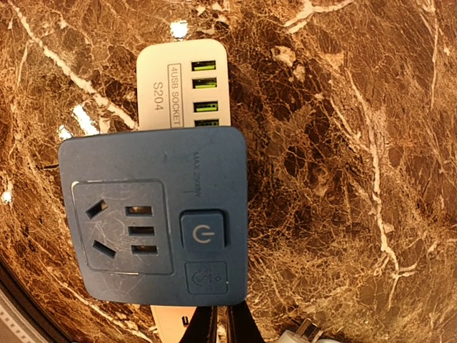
closest to fingertips? the white power strip seen at (x=181, y=75) / the blue socket adapter
Answer in a sentence.
Between the white power strip seen at (x=181, y=75) and the blue socket adapter, my fingertips are closest to the blue socket adapter.

